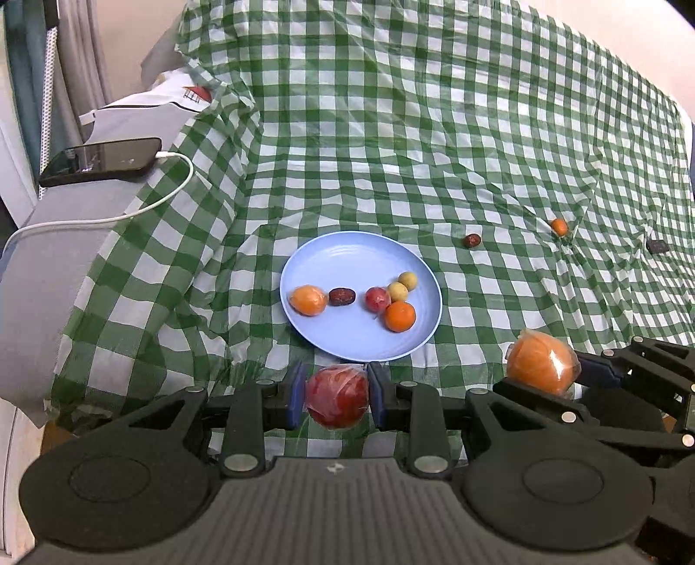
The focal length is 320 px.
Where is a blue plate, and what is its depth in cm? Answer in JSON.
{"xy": [342, 257], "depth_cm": 44.0}
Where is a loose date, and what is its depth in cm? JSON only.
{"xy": [471, 240], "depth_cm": 48.4}
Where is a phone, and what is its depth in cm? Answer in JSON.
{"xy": [101, 161], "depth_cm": 28.1}
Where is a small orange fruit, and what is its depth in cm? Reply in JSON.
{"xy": [559, 226], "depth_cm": 53.2}
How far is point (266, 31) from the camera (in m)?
0.491
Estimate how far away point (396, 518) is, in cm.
4.4
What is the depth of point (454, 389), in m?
0.336
